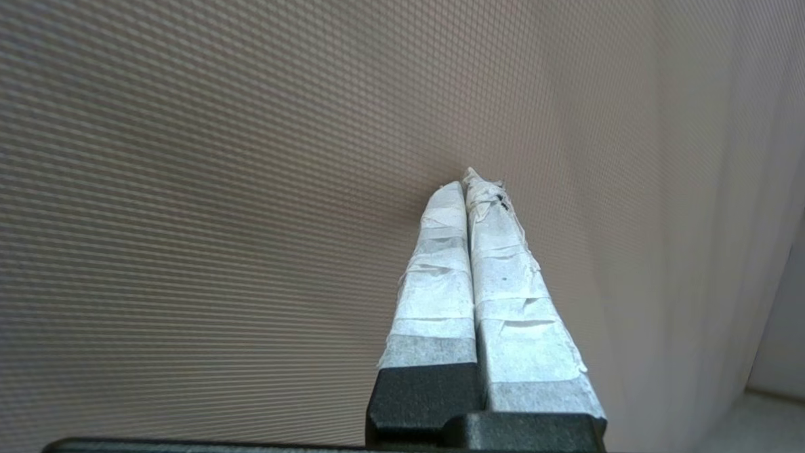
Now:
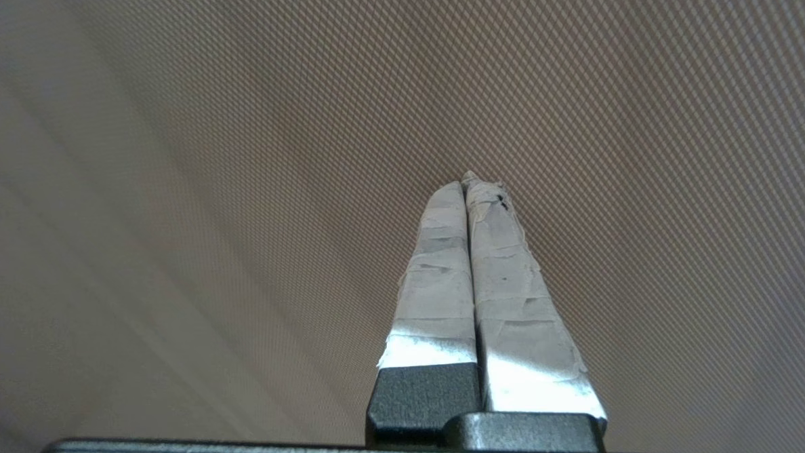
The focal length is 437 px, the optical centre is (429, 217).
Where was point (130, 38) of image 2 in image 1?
out of view
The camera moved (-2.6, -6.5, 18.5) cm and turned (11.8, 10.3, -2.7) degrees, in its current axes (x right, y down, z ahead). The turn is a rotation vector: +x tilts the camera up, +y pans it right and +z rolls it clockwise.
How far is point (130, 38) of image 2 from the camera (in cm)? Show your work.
Same point in image 1: out of view, so can't triangulate
Depth by eye ≈ 15.4 cm
